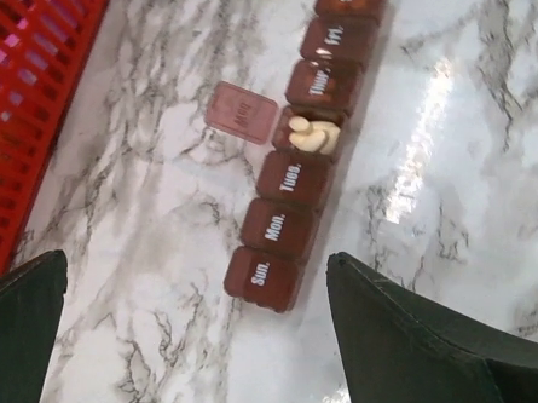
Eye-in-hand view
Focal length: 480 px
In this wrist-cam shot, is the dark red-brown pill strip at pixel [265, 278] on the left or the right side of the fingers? Right
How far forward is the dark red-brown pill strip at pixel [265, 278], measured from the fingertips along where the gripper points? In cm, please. Roughly 5.1 centimetres
